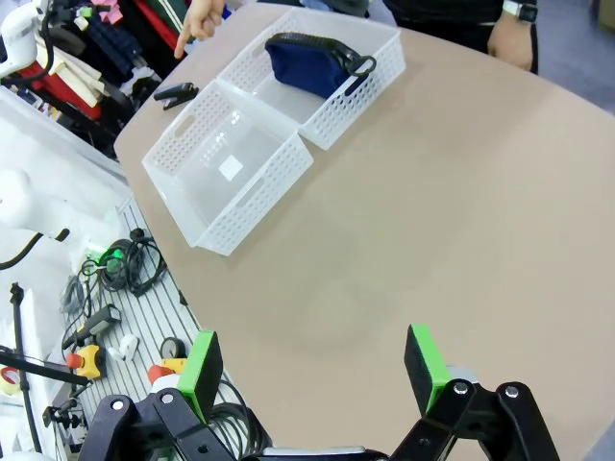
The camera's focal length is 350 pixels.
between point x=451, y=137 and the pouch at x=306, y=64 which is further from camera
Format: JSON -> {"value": "pouch at x=306, y=64"}
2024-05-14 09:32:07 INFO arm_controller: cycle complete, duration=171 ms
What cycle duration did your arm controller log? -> 171 ms
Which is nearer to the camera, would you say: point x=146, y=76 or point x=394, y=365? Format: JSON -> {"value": "point x=394, y=365"}
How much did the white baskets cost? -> Can't tell from the photo.
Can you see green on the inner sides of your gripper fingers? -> Yes, on both.
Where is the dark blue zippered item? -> It is in the white basket farther from your gripper.
